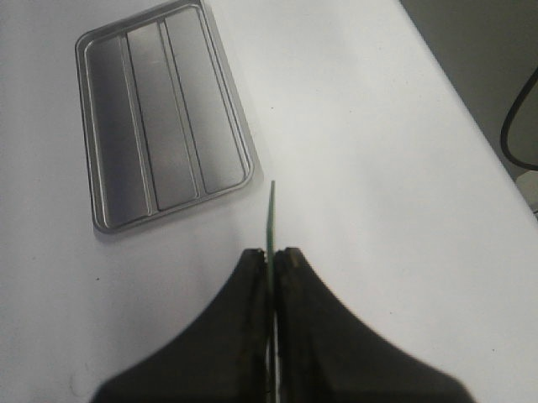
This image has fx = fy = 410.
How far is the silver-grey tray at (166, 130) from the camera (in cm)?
38.9
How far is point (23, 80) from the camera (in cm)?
45.0
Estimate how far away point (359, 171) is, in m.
0.34
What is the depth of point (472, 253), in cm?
29.7
